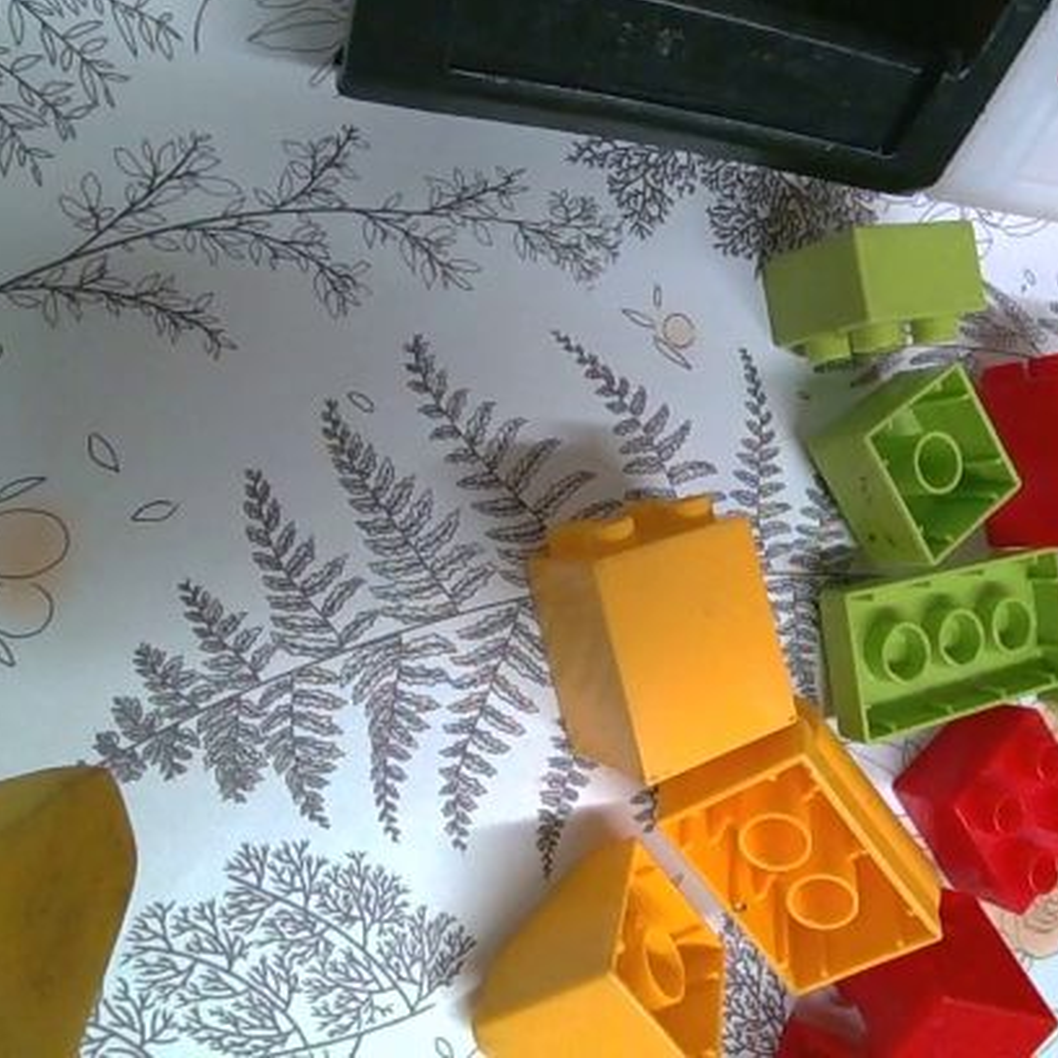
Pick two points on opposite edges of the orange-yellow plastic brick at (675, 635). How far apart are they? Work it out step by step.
True size ≈ 4.2 cm
Opposite edges: (550, 666), (769, 612)
Size in the image = sqrt((769 - 550)^2 + (666 - 612)^2) = 226 px
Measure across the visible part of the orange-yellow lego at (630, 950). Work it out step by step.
True size ≈ 4.3 cm
Opposite edges: (501, 950), (722, 950)
Size in the image = 722 - 501 = 221 px
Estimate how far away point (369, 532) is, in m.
0.180
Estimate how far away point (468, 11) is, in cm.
15.5
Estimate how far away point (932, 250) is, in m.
0.203
